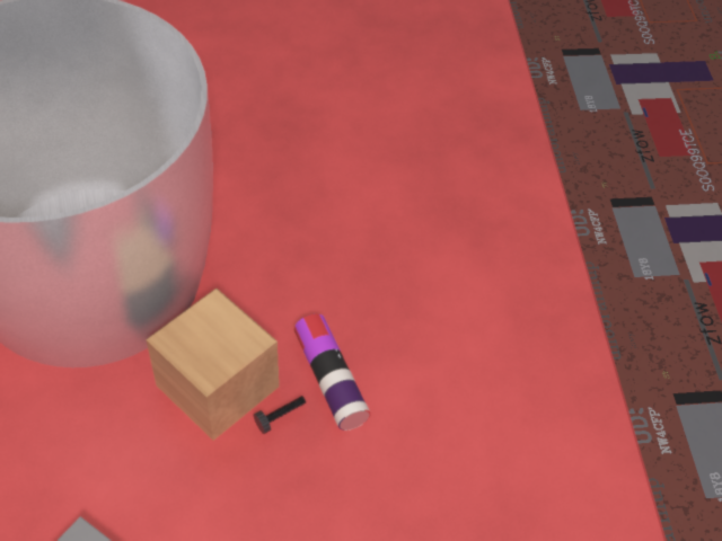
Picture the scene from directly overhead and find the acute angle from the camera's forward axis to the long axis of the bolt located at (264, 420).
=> About 53 deg
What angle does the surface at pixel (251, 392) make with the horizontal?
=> About 90 deg
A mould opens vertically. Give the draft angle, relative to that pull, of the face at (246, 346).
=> About 90 deg
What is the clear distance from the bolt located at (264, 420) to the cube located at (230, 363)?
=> About 5 mm
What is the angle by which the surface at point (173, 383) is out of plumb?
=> About 0 deg
